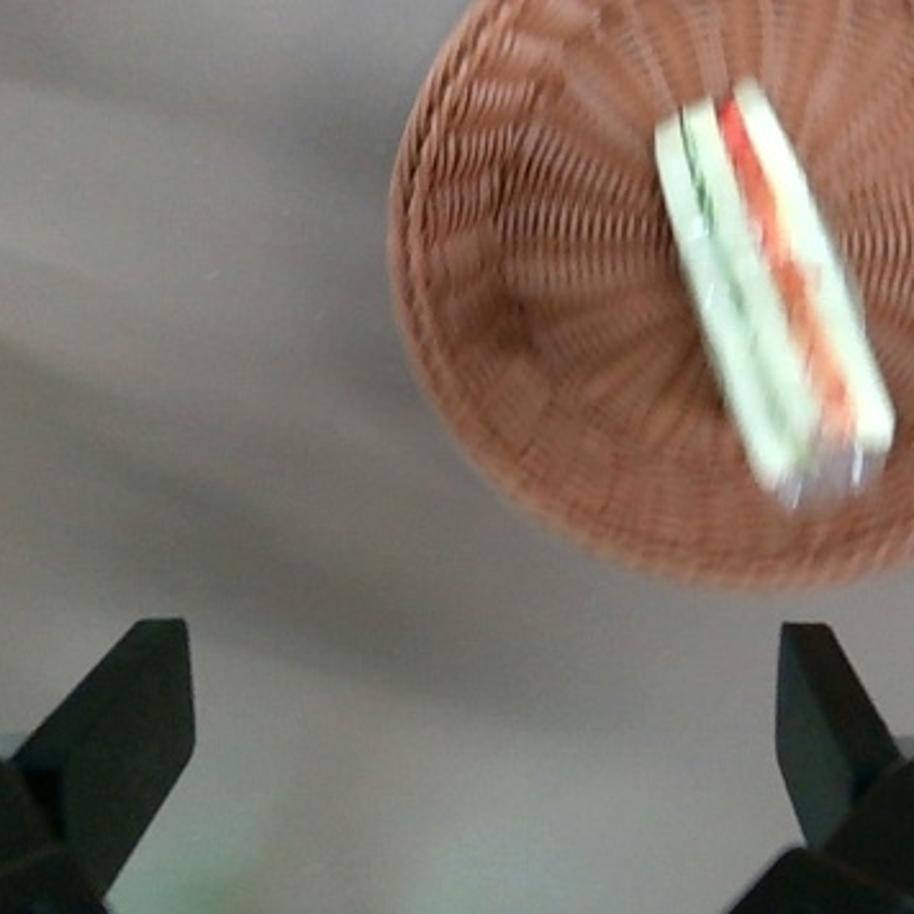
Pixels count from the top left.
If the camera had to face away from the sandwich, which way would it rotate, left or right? left
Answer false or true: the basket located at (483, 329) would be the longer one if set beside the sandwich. true
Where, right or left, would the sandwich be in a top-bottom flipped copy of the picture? right
